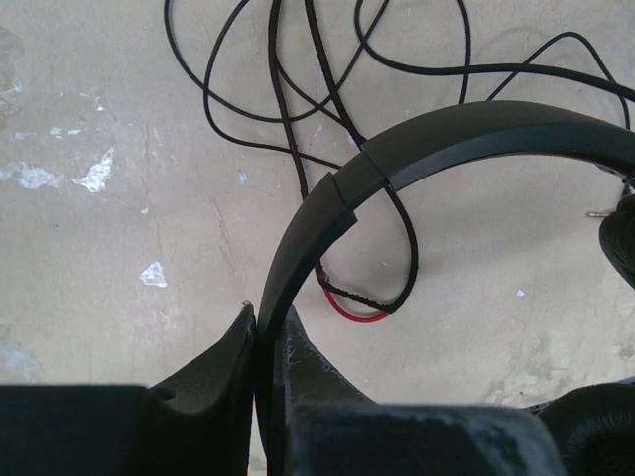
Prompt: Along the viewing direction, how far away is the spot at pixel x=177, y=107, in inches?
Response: 9.7

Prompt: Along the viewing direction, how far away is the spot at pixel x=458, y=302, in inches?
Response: 12.1

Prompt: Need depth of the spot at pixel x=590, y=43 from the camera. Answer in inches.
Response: 10.9

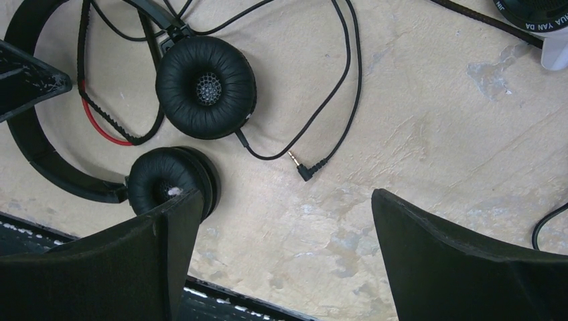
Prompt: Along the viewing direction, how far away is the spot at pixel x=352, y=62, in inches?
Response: 8.5

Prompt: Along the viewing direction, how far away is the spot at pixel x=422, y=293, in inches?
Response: 3.7

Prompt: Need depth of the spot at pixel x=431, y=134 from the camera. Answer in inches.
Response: 8.8

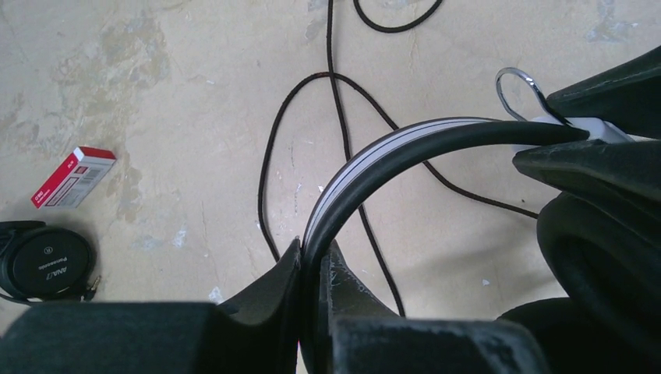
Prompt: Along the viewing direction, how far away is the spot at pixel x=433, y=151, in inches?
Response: 4.3

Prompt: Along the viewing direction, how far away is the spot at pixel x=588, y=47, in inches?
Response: 10.7

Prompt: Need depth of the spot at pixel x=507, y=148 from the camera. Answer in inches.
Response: 11.1

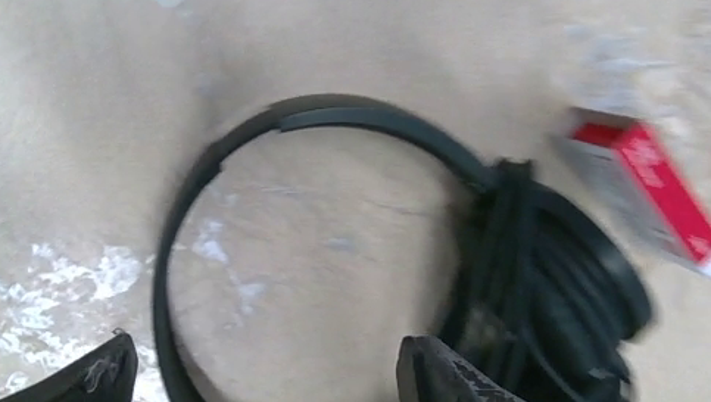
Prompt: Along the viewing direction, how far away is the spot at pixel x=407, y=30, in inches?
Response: 8.8

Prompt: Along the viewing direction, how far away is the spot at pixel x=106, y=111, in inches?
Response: 7.9

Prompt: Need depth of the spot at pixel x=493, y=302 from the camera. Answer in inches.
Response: 8.1

